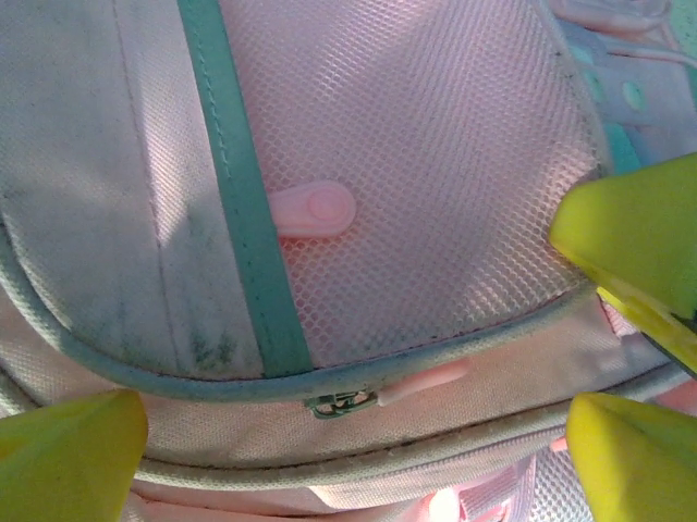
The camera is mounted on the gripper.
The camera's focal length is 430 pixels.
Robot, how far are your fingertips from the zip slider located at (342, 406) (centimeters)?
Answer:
0.6 cm.
